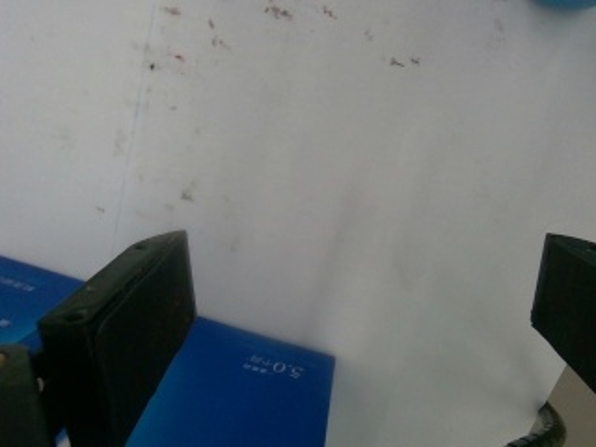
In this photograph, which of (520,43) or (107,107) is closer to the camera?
(520,43)

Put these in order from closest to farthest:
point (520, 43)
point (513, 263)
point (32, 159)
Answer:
point (520, 43) → point (513, 263) → point (32, 159)

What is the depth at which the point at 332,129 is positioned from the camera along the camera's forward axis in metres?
0.228

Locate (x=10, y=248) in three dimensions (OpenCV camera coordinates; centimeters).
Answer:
(-19.0, 1.7, 27.8)

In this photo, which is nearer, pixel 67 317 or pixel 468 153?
pixel 67 317

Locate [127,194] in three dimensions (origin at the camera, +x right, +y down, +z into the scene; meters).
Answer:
(-0.105, -0.018, 0.256)

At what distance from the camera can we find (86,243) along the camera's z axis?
268 millimetres

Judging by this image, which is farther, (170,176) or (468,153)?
(170,176)

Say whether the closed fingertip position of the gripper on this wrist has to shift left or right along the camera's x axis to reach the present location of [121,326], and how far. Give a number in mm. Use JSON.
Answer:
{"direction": "left", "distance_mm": 46}

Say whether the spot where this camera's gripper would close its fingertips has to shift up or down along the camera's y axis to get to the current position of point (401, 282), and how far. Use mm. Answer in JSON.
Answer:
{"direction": "down", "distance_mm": 28}

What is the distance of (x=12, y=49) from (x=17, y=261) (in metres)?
0.132

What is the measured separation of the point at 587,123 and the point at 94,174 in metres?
0.286

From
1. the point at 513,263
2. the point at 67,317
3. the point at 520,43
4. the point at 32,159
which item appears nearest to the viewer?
the point at 67,317

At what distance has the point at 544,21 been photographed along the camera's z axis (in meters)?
0.199

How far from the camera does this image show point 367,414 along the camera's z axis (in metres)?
0.269

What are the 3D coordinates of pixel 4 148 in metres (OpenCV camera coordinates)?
(-0.182, -0.047, 0.261)

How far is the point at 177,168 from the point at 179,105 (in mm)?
37

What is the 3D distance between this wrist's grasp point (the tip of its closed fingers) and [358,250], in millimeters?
132

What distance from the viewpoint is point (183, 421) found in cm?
18.6

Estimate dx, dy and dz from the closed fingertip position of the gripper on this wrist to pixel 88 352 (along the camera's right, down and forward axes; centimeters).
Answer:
(-4.7, 1.1, -5.1)

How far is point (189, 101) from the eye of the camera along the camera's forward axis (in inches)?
9.30

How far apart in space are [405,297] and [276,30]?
0.560 ft

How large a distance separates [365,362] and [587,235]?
15.3 centimetres

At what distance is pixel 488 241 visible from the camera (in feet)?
0.755

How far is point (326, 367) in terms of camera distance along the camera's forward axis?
0.810 ft

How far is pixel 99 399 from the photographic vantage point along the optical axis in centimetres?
6.4

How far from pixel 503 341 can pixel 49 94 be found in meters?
0.315
